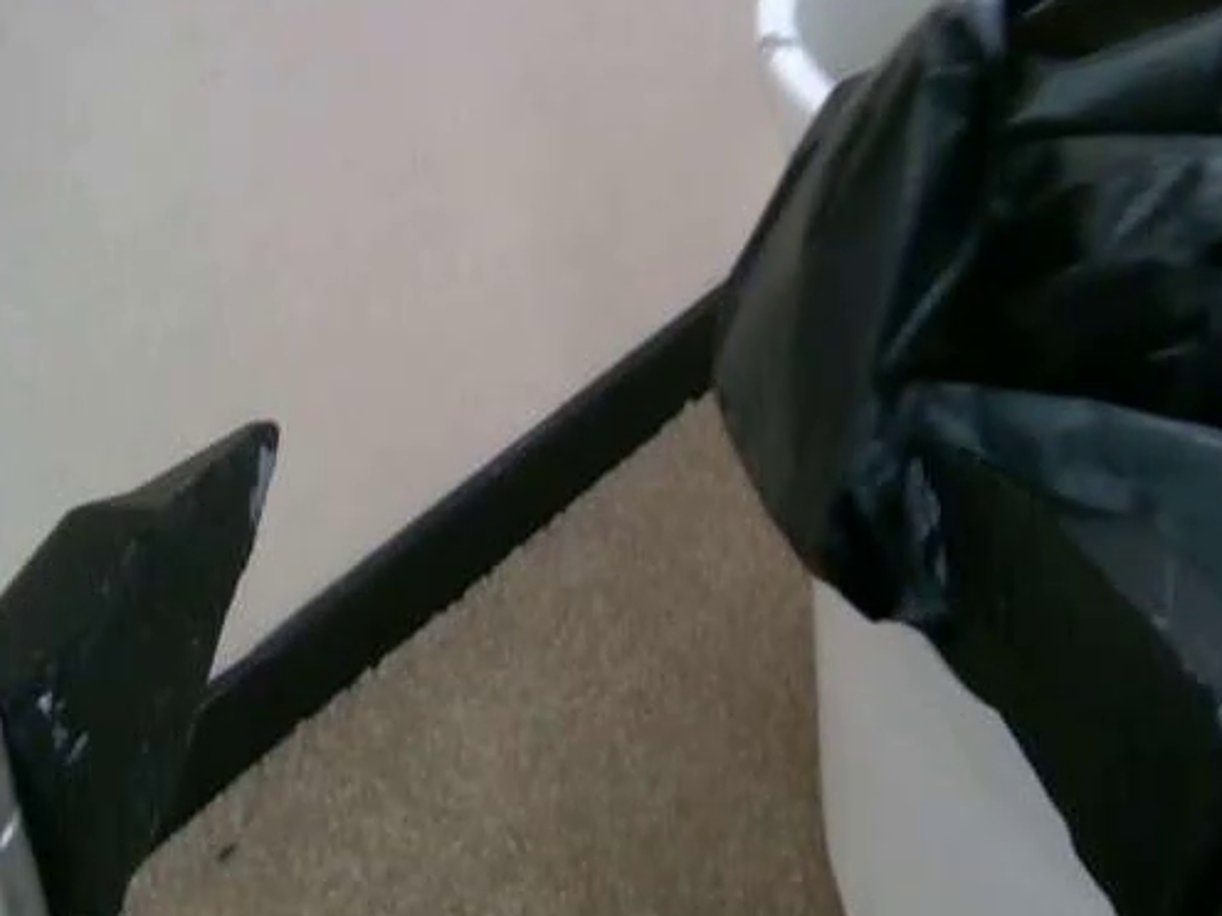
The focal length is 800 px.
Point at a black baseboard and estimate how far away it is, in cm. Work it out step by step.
Position in the image: (418, 571)
Edge pixels: (411, 525), (463, 588)
Apparent span = sqrt((463 - 411)**2 + (588 - 525)**2) = 82 px
Real span ~ 4.8 cm
Depth = focal length * real span / apparent span = 800 * 4.8 / 82 = 46.8 cm
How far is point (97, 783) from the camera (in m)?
0.081
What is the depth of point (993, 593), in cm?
9.8
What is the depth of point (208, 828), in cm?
42.8
